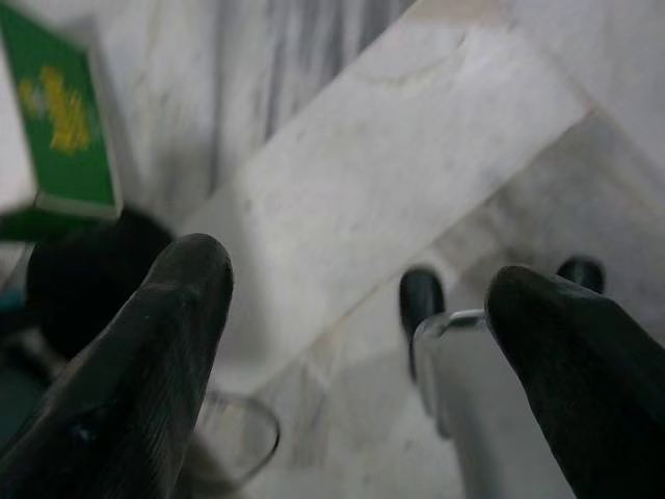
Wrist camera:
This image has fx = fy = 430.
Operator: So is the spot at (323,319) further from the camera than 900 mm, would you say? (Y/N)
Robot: N
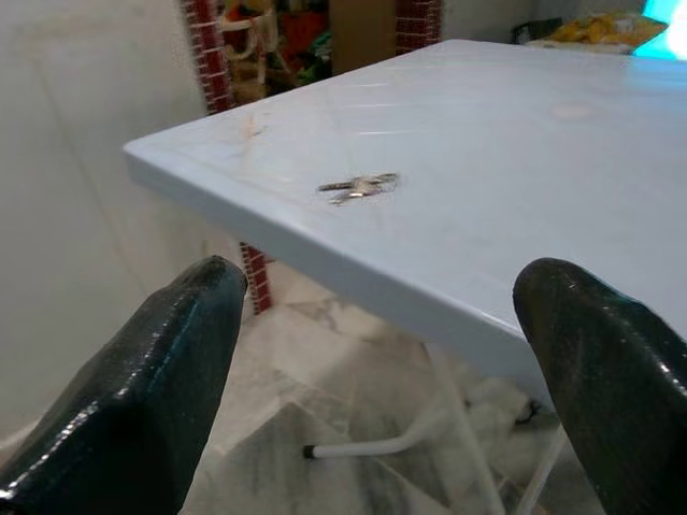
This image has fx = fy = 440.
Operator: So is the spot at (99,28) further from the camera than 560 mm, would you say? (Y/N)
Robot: Y
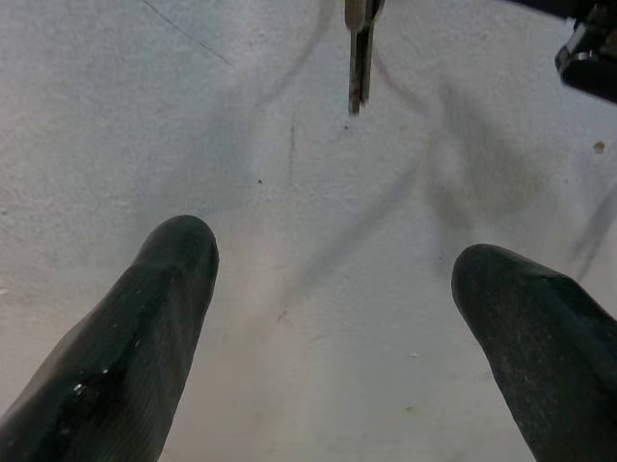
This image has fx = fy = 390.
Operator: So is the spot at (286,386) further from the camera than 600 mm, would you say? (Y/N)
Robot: N
